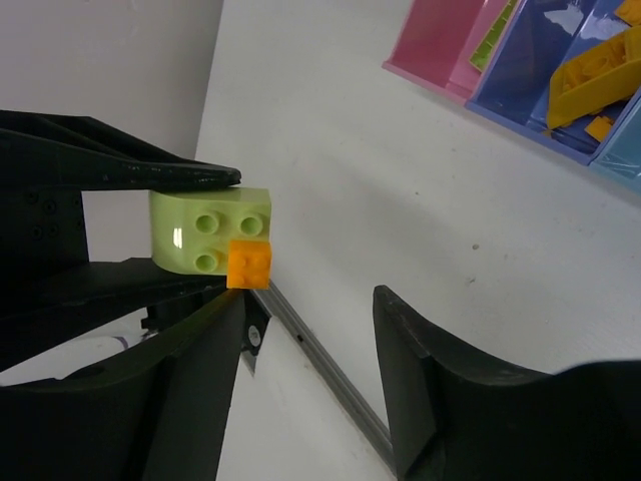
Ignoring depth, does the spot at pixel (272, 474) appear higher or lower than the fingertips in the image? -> Lower.
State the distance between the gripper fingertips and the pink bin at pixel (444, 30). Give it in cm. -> 23 cm.
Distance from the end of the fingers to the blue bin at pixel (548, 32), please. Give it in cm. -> 21 cm.
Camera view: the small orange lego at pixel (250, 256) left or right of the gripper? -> Left.
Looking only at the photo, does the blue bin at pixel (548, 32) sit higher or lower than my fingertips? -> Higher.
